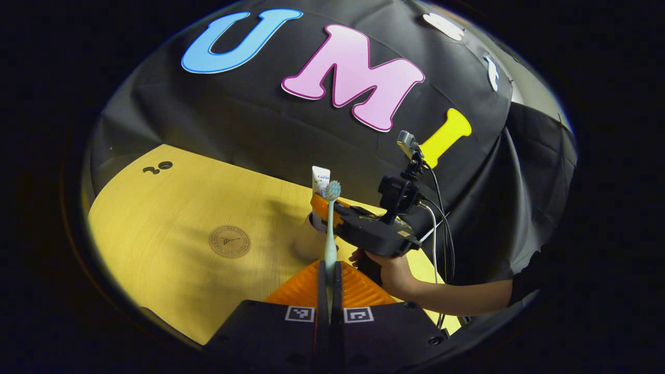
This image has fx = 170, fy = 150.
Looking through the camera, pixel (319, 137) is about 0.480 m away.
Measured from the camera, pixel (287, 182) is 0.594 m away.
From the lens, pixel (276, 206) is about 0.451 m away.
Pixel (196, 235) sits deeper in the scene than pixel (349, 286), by 0.146 m.
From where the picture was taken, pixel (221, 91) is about 0.309 m away.
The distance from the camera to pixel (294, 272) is 0.292 m.
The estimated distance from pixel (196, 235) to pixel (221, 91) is 0.426 m.
